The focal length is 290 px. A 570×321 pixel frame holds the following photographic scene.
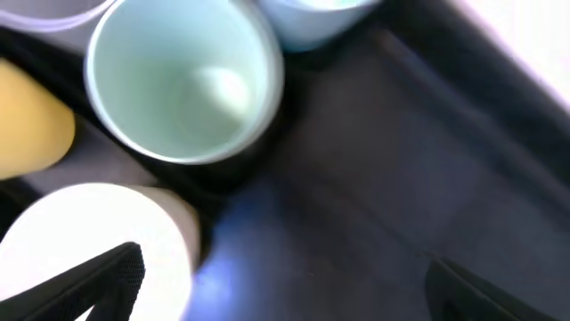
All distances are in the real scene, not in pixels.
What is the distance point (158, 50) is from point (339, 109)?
4.96 inches

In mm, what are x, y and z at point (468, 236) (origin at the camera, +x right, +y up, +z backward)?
(146, -58, -230)

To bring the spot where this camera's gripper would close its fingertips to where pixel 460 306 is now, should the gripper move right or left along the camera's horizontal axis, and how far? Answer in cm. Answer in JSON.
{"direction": "right", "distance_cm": 4.8}

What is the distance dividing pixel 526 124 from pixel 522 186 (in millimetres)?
52

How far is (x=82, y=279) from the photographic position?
73 mm

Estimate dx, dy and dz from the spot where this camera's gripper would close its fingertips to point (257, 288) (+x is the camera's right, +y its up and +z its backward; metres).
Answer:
(-0.019, -0.054, -0.109)

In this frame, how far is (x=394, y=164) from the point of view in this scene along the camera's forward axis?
219 millimetres

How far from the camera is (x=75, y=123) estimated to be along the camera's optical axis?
18.9cm

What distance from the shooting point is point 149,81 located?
141 millimetres

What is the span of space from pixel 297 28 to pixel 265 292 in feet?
0.57

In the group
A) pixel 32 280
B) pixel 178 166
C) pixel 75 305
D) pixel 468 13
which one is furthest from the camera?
pixel 468 13

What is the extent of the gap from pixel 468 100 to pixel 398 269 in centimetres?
14.4

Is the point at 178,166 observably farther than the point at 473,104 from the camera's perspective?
No

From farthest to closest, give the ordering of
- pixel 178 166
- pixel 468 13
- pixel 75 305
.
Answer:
pixel 468 13
pixel 178 166
pixel 75 305

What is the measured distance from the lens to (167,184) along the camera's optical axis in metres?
0.20

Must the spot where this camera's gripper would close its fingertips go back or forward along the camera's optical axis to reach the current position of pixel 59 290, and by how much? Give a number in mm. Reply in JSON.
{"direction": "back", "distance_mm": 29}

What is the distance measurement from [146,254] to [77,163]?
11.9 cm

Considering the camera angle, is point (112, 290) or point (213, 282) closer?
point (112, 290)

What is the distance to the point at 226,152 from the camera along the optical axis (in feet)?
0.36

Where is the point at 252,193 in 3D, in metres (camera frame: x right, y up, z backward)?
(-0.022, -0.021, -0.204)

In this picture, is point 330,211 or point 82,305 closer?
point 82,305

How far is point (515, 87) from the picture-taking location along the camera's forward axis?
23.6 cm

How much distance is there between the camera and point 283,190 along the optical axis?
8.08 inches

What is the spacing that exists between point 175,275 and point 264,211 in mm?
99

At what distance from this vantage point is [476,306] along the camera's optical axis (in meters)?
0.07

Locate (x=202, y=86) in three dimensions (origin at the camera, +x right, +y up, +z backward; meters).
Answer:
(-0.053, 0.050, -0.192)

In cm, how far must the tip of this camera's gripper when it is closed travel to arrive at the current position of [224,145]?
4.8
